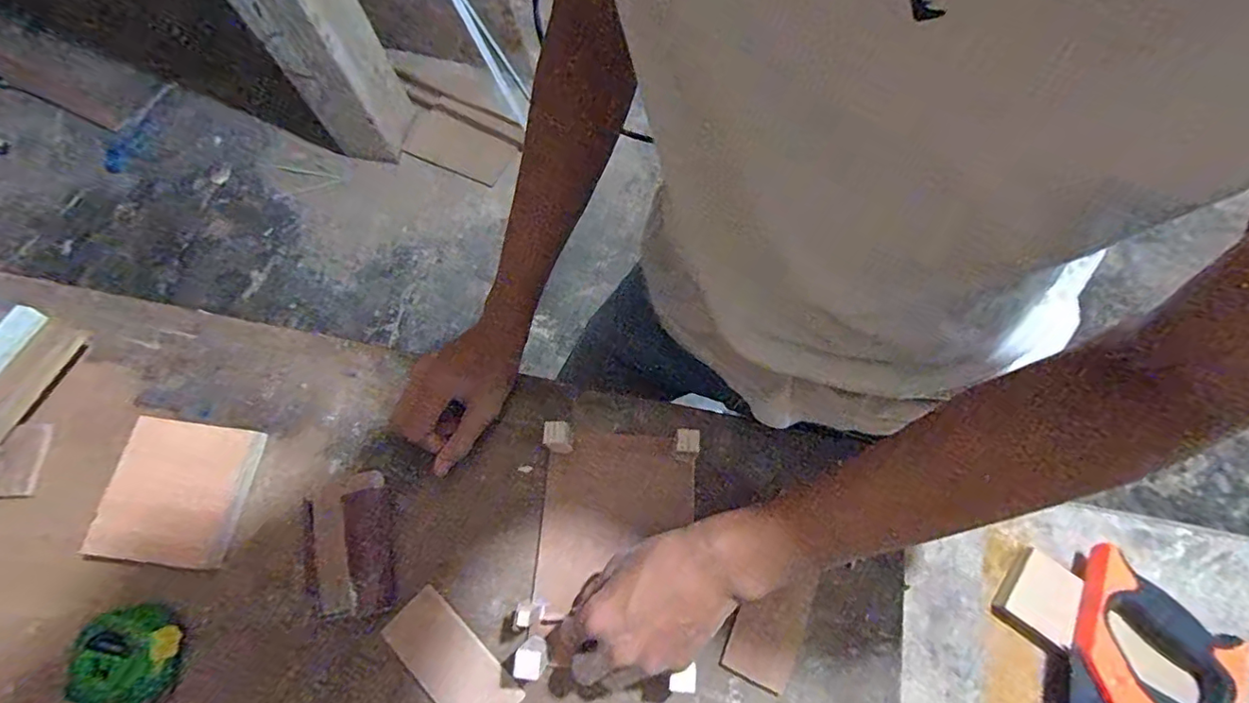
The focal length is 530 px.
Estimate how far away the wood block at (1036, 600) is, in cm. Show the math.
Edge pixels: (997, 589), (1072, 639)
Actual span ~ 8.0 cm
Span in pixels = sqrt((1072 - 997)**2 + (639 - 589)**2) = 90 px
Distance from the camera = focal length * actual span / span in pixels = 530 * 8.0 / 90 = 47.1 cm
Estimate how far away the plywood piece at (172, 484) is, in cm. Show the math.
Edge pixels: (80, 554), (266, 434)
Actual span ~ 19.4 cm
Span in pixels = sqrt((266 - 80)**2 + (554 - 434)**2) = 221 px
Distance from the camera = focal length * actual span / span in pixels = 530 * 19.4 / 221 = 46.5 cm
